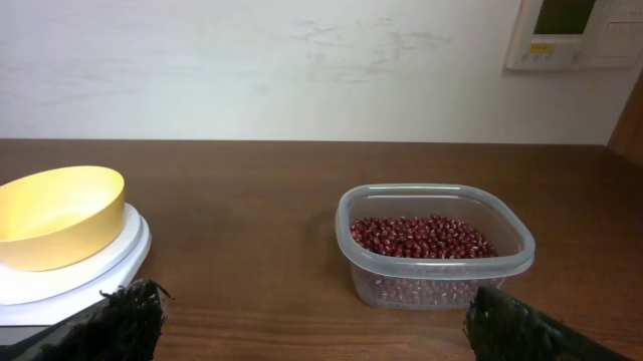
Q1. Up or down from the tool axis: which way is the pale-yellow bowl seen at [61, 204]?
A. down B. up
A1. A. down

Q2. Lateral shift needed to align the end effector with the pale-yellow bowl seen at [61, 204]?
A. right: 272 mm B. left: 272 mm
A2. B. left: 272 mm

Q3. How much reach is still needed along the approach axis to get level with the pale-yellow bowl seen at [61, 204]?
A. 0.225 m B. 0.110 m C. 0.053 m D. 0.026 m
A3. A. 0.225 m

